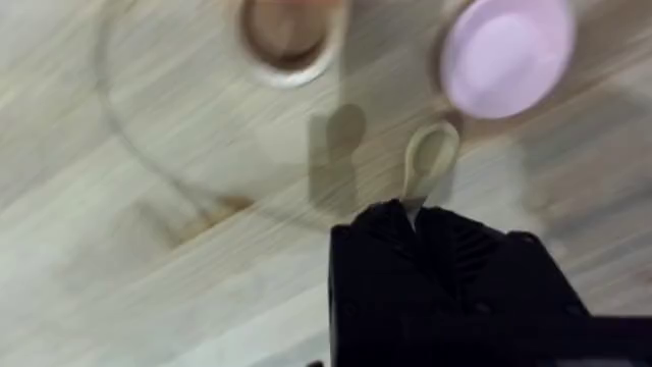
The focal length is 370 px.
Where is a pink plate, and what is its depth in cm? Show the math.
Pixel: (510, 41)
Opposite edges: (442, 59), (568, 59)
Size in the image = 568 - 442 = 126 px
Actual size ≈ 8.1 cm
Distance = focal length · actual size / size in the image = 370 · 8.1 / 126 = 23.8 cm
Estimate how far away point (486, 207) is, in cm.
29.0
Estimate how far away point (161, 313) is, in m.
0.32
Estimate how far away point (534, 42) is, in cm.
23.3
